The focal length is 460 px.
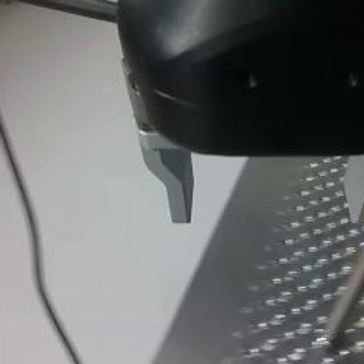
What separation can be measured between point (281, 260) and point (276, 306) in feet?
0.14

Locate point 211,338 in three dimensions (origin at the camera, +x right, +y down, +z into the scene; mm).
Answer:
(21, 111, 321)

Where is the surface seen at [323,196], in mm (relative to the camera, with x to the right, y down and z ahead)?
(129, 13, 410)

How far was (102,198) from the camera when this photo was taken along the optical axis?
1.374 ft

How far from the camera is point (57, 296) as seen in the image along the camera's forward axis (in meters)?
0.35

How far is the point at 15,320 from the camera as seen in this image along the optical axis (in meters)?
0.34

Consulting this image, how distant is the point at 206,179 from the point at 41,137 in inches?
6.84

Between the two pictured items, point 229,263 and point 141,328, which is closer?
point 141,328

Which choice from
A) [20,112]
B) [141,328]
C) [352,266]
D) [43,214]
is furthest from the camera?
[20,112]

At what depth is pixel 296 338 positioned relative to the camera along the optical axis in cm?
31.9

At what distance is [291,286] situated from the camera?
0.35 metres

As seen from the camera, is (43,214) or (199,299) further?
(43,214)

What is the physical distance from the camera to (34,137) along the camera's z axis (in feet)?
1.58

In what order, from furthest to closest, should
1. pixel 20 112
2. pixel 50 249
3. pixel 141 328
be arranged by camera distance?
pixel 20 112, pixel 50 249, pixel 141 328

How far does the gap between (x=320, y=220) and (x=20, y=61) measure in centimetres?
41.0

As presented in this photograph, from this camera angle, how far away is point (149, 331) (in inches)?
12.94

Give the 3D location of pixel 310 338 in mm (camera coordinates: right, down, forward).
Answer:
(91, 112, 318)

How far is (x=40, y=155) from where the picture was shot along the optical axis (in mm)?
462

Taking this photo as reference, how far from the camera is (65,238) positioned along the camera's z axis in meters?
0.39

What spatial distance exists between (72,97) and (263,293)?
1.032 ft

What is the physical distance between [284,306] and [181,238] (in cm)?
10.2

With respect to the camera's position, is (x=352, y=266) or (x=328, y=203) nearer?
(x=352, y=266)

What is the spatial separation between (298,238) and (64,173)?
0.726 ft
